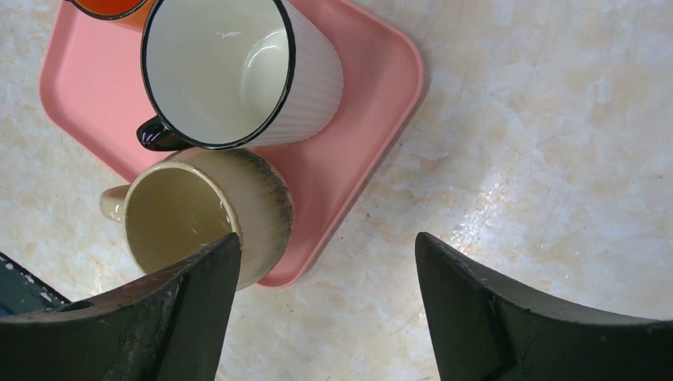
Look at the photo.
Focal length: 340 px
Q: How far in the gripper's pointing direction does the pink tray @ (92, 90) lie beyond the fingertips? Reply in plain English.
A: Close to 19.7 cm.
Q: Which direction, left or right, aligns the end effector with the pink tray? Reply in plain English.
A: That's left.
